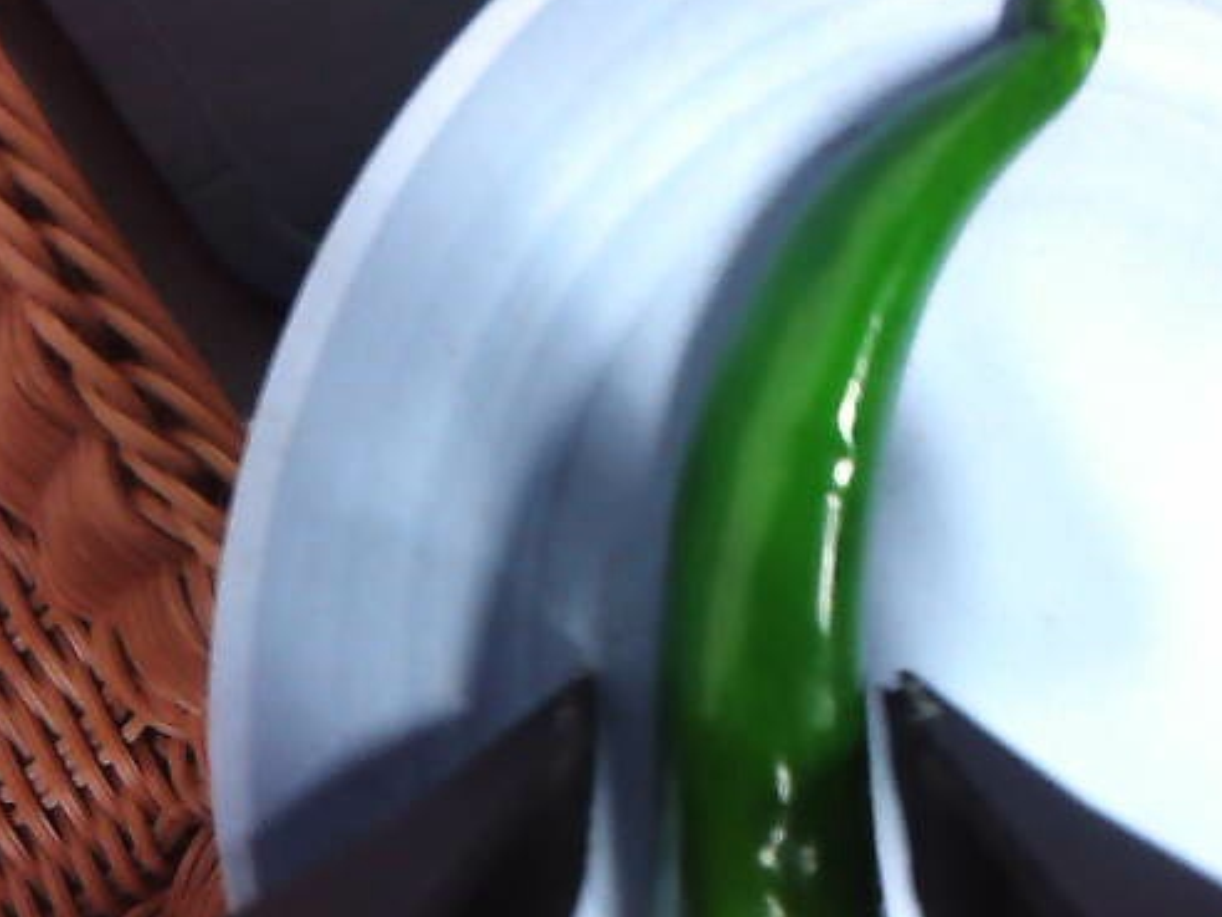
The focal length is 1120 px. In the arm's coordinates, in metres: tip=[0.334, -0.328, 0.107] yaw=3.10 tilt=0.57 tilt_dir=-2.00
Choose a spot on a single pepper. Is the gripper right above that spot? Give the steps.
Single pepper: at (791, 530)
Going straight down, the gripper lands at: (745, 711)
Error right in the image ≈ 0.002 m
Error up in the image ≈ 0.020 m
Image right, in the arm's axes = (cos(yaw), sin(yaw)) = (cos(3.10), sin(3.10)) = (-0.999, 0.042)
Image up, in the arm's axes = (-sin(yaw), cos(yaw)) = (-0.042, -0.999)
Move = error right × image right + error up × image up = 0.002 × (-0.999, 0.042) + 0.020 × (-0.042, -0.999) = (-0.003, -0.020) m
New position = tip + move = (0.334, -0.328) + (-0.003, -0.020) = (0.331, -0.348) m
Length of the move = √((-0.003)² + (-0.020)²) = 0.02022 m
Lined up (within 0.02 m)? 0.02022 ≥ 0.02, so no
